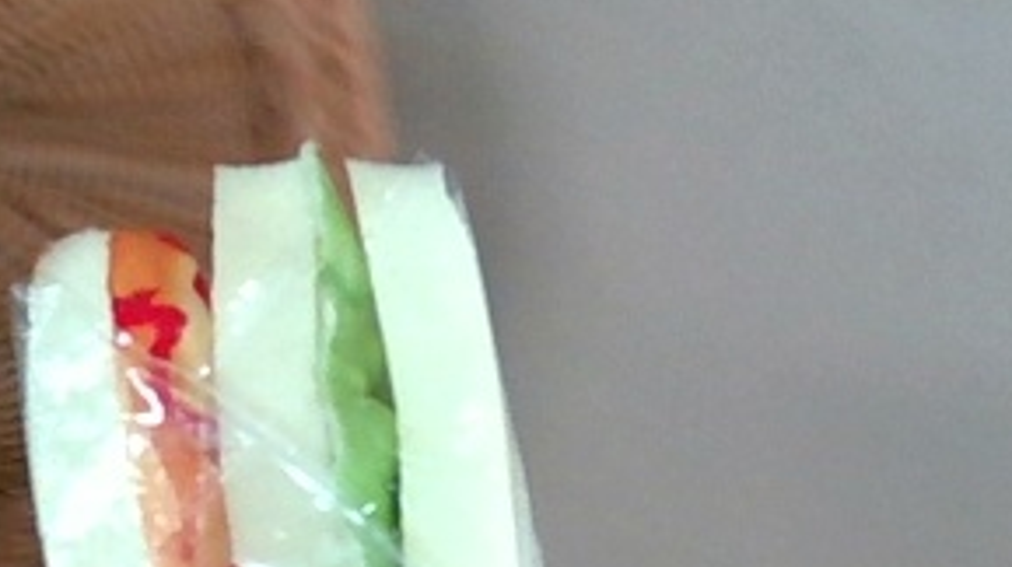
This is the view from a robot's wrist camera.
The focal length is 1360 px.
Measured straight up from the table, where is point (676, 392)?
Its height is 0.0 cm.
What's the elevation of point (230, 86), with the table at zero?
Its height is 1.8 cm.
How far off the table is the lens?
The camera is at 40.2 cm.
